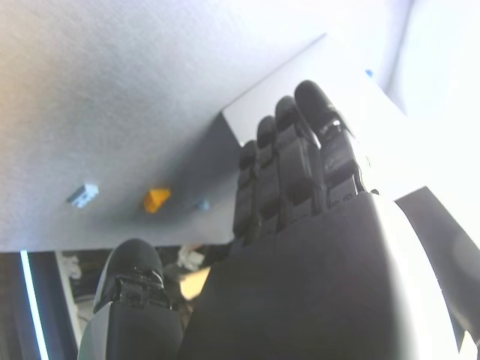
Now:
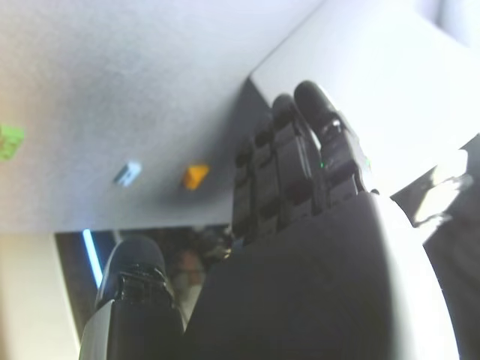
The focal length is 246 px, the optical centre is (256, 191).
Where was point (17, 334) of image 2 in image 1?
out of view
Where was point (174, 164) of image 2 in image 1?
[135, 187]
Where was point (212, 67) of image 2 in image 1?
[186, 101]
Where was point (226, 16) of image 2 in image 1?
[204, 59]
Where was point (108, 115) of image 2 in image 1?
[71, 137]
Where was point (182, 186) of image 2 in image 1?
[142, 208]
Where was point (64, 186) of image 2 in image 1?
[9, 204]
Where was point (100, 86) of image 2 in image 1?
[67, 110]
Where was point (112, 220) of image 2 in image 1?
[61, 241]
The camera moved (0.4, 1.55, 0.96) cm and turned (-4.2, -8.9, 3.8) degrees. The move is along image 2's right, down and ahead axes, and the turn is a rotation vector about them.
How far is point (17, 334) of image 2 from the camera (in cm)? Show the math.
Match in image 1: out of view, so can't triangulate
Depth by eye ≈ 42.5 cm
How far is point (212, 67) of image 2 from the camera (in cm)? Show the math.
Match in image 1: (186, 101)
Lens distortion: small
With the camera's turn undone = (186, 101) rotated by (4.2, 8.9, -3.8) degrees = (218, 87)
Disparity in y = 87 − 67 = 20 px
Pixels from centre = 87 − 191 = -104 px
Depth = (focal length × move down − pixels from centre × move ahead) ÷ disparity = (246 × 1.55 − (-104) × 0.96) ÷ 20 = (381.3 − (-99.84)) ÷ 20 = 481.14 ÷ 20 = 24.1 cm
